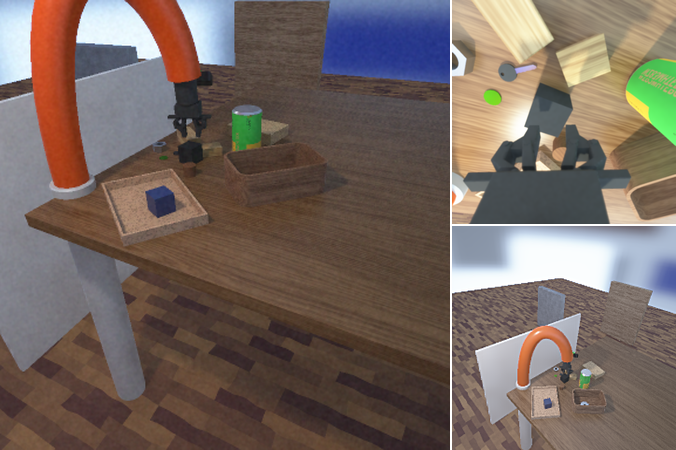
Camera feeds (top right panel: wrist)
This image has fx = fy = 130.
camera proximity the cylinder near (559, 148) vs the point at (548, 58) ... point at (548, 58)
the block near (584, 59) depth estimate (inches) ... 5.1
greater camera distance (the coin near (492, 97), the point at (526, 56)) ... coin near (492, 97)
